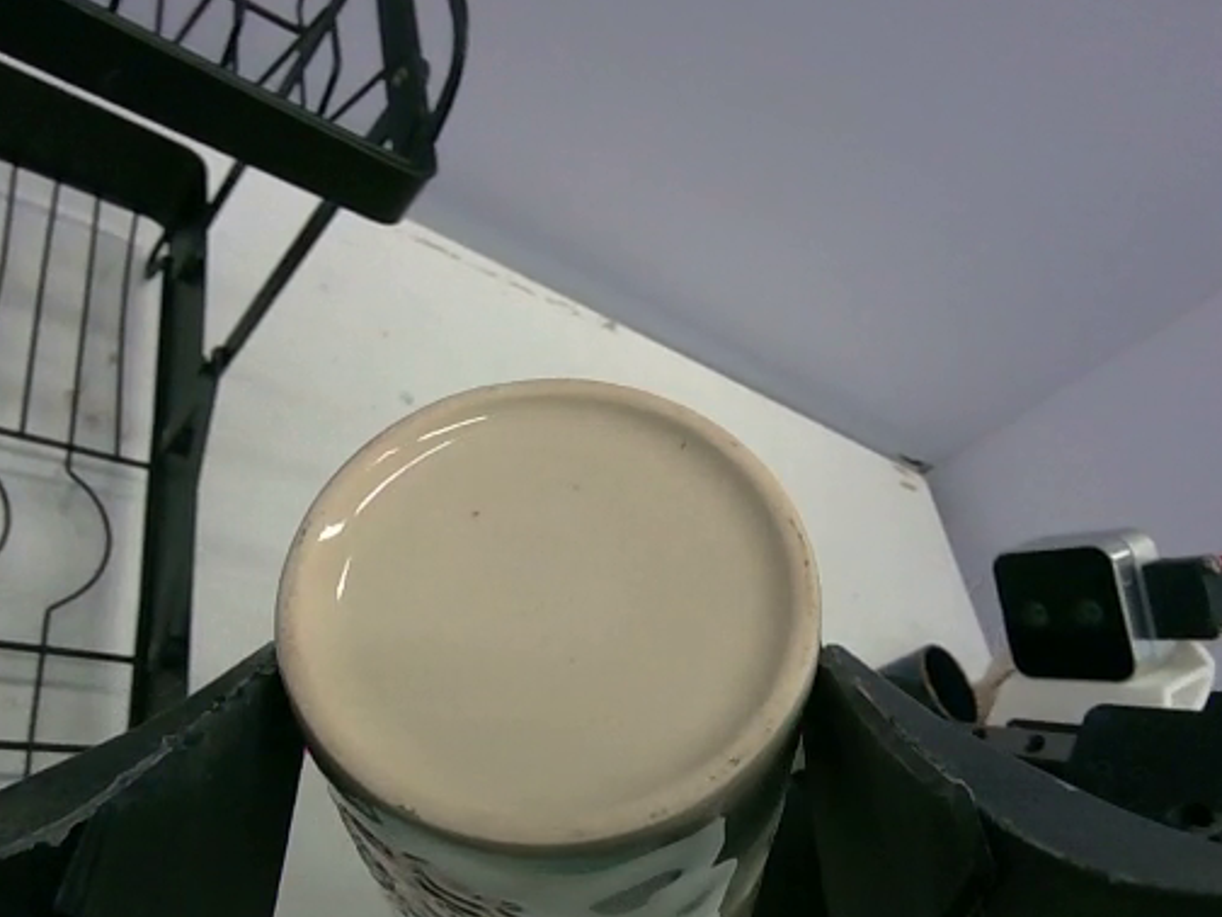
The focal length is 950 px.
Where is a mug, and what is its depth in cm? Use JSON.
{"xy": [549, 600], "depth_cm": 12.6}
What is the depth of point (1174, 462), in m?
0.874
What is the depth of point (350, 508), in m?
0.131
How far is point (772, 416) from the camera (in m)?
0.850
